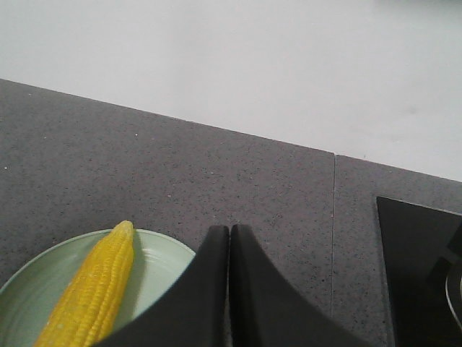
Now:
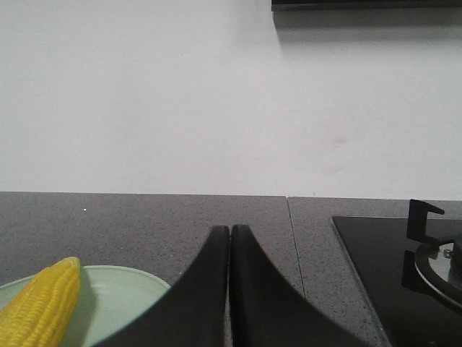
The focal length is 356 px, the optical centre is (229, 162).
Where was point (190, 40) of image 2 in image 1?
out of view
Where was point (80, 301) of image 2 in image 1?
[132, 264]
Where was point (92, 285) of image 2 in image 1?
[143, 249]
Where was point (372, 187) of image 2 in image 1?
[428, 161]
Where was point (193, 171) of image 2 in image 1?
[244, 109]
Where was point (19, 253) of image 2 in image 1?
[78, 184]
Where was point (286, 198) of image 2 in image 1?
[334, 156]
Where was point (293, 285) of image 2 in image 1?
[322, 280]
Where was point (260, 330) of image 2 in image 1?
on the gripper
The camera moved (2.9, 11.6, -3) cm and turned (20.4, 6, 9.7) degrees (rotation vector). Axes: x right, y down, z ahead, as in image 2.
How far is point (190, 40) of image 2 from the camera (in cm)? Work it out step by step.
Same point in image 1: out of view, so can't triangulate
Depth by eye: about 59.0 cm
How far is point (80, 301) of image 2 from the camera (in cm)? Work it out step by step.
Same point in image 1: (132, 264)
Lens distortion: small
Without the rotation = (132, 264) rotated by (-20.4, -6, -9.7) degrees = (101, 456)
Shift in y = 456 - 301 = 155 px
Pixels from centre = 456 - 162 = 294 px
Depth = (focal length * move down - pixels from centre * move ahead) / shift = (356 * 11.6 - 294 * (-3)) / 155 = (4129.6 - (-882)) / 155 = 5011.6 / 155 = 32.3 cm
